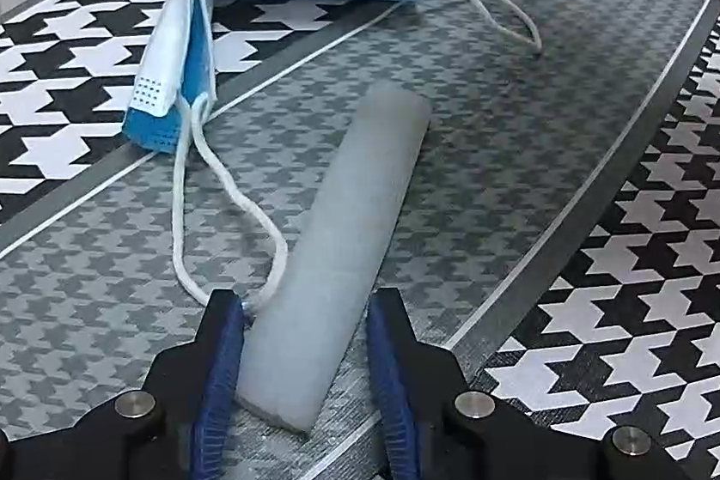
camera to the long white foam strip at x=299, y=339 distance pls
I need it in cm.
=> 11.7 cm
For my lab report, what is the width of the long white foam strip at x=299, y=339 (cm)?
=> 2.2 cm
